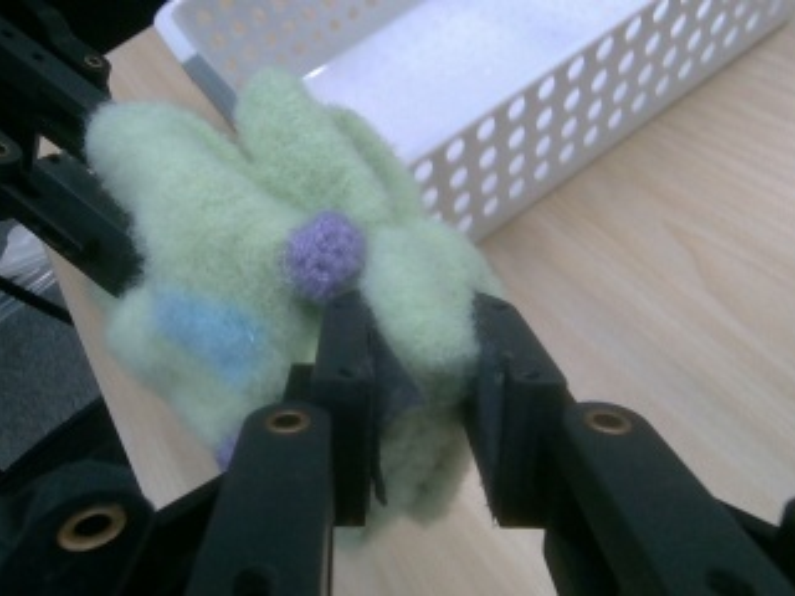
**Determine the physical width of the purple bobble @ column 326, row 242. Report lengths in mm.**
14 millimeters

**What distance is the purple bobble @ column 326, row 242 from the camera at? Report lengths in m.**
0.087 meters

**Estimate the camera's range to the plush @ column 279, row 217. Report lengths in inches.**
3.5 inches

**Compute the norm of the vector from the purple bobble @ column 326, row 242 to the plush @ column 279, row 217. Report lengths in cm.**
0.9 centimeters

